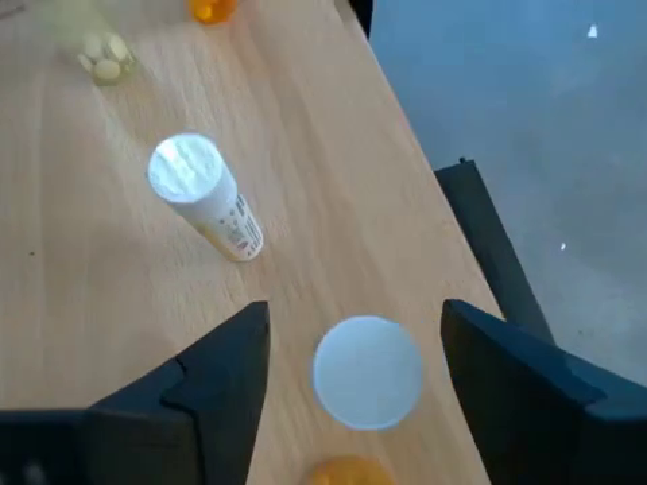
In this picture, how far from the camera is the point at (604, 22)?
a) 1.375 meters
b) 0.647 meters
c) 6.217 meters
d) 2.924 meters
a
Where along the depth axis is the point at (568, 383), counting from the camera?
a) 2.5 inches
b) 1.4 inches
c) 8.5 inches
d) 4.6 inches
a
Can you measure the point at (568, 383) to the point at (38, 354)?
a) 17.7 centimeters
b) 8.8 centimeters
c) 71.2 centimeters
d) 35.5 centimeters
a
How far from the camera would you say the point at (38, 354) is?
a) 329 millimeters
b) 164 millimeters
b
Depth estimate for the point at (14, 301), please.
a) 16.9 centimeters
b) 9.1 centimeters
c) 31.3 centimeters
a
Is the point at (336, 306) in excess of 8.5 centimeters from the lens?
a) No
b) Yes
b
